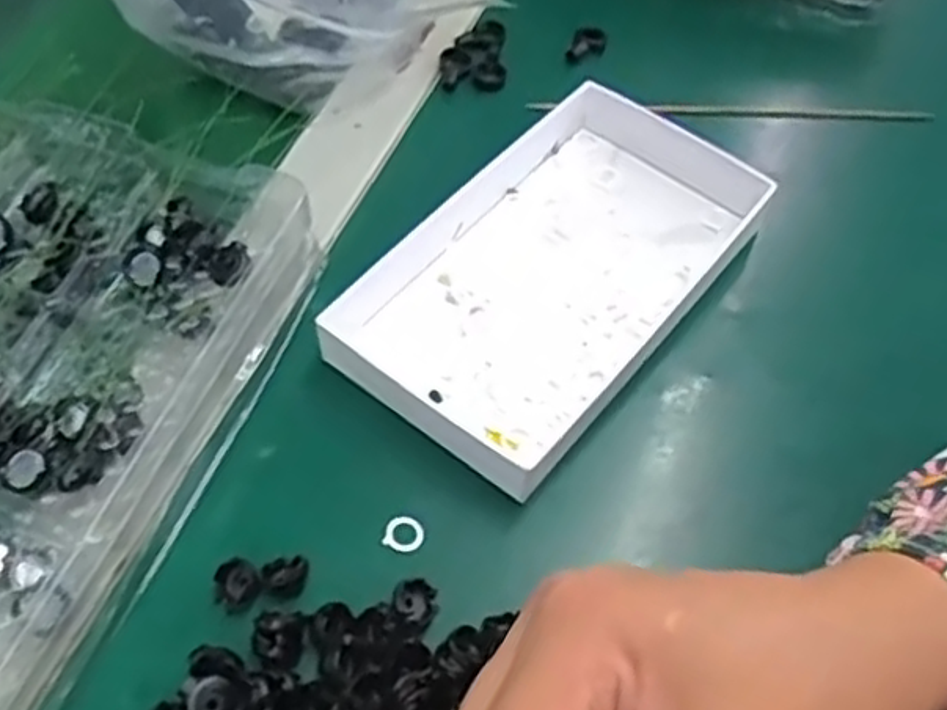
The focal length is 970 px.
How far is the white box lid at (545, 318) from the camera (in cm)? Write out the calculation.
Opposite edges: (672, 121), (410, 422)
True size ≈ 16.2 cm
Apparent size = √((672 - 410)² + (422 - 121)²) = 399 px
Depth = focal length · true size / apparent size = 970 · 16.2 / 399 = 39.4 cm
